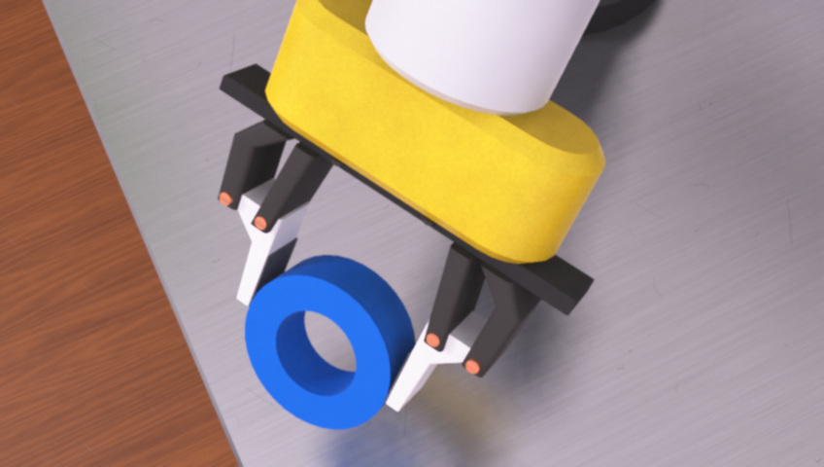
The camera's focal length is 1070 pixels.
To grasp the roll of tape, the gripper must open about 5cm.
